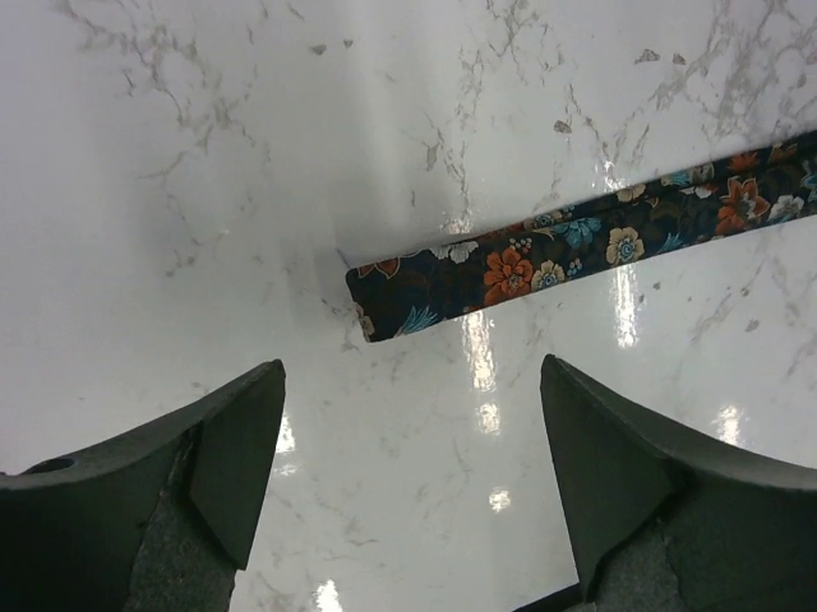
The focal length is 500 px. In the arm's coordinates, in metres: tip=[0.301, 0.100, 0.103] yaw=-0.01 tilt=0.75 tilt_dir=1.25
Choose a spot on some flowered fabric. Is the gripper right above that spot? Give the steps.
Flowered fabric: at (761, 188)
Where the gripper would land: (370, 326)
Error right in the picture ≈ 0.232 m
Error up in the picture ≈ 0.061 m
Picture right, in the arm's axes = (cos(yaw), sin(yaw)) = (cos(-0.01), sin(-0.01)) = (1.000, -0.010)
Picture up, in the arm's axes = (-sin(yaw), cos(yaw)) = (0.010, 1.000)
Move = error right × picture right + error up × picture up = 0.232 × (1.000, -0.010) + 0.061 × (0.010, 1.000) = (0.233, 0.059) m
Goal = tip + move = (0.301, 0.100) + (0.233, 0.059) = (0.534, 0.159) m
Length of the move = √(0.233² + 0.059²) = 0.240 m
Lined up (within 0.02 m)? 0.240 ≥ 0.02, so no
